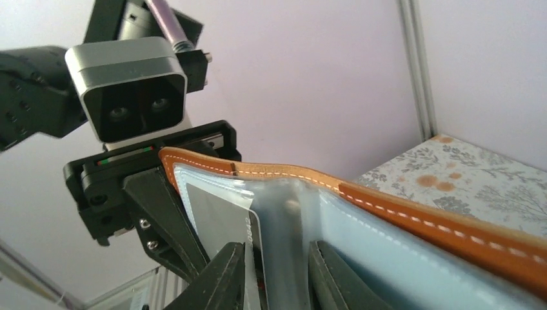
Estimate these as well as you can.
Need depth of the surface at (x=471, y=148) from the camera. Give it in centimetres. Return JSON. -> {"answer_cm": 62.2}
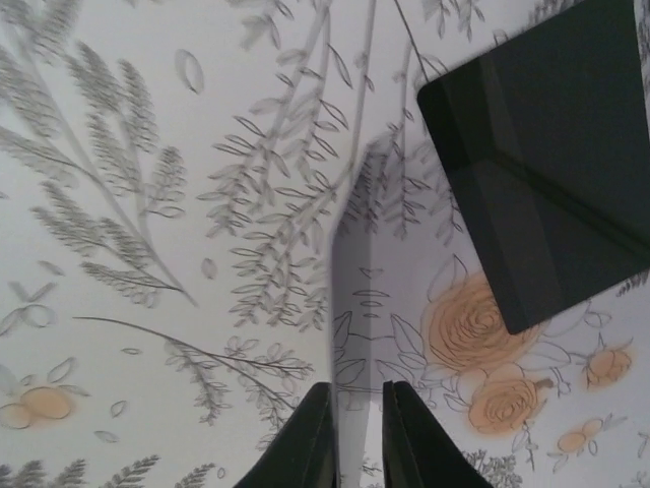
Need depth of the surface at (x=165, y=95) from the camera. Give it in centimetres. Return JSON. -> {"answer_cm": 9.5}
